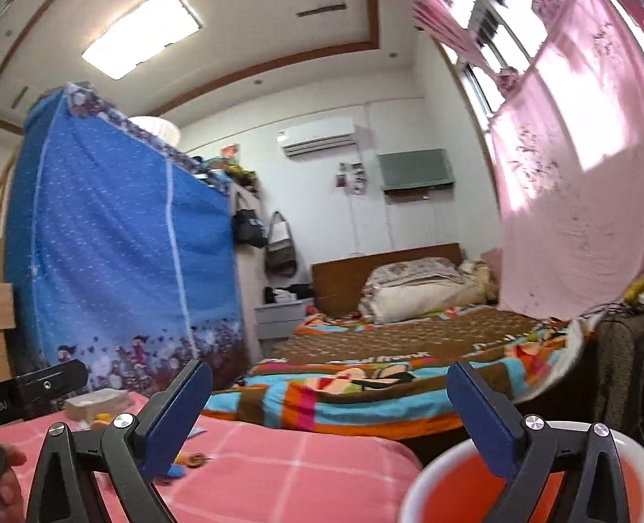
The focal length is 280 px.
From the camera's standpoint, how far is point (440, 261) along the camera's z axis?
2.06 m

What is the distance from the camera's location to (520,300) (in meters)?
1.28

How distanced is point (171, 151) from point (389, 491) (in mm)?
1720

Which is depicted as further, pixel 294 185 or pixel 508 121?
pixel 294 185

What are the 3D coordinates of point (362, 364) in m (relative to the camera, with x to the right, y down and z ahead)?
(0.143, 0.361, 0.931)

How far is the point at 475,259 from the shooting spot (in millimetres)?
2184

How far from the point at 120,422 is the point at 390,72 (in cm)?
366.6

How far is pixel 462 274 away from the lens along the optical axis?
6.422 feet

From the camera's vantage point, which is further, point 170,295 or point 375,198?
point 375,198

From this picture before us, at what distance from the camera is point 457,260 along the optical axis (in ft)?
7.76

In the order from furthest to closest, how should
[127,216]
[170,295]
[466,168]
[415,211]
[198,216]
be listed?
[415,211]
[466,168]
[198,216]
[170,295]
[127,216]

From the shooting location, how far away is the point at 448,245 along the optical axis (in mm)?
2421

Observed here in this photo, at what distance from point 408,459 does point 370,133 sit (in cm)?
292.0

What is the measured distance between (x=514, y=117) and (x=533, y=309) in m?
1.06

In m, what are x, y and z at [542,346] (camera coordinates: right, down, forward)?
(0.667, 0.243, 0.625)

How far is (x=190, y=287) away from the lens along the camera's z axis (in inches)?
53.14

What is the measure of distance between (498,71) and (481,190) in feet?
3.05

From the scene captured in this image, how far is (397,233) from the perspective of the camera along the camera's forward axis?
2581 millimetres

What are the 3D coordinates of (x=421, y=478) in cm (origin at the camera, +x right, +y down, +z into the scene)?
(10.1, 21.8, 20.7)

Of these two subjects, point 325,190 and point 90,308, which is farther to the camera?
point 325,190

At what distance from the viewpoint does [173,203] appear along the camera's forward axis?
1.33 metres

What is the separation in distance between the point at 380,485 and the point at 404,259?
235.4 centimetres

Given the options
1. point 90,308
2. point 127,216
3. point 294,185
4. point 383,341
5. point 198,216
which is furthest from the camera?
point 294,185
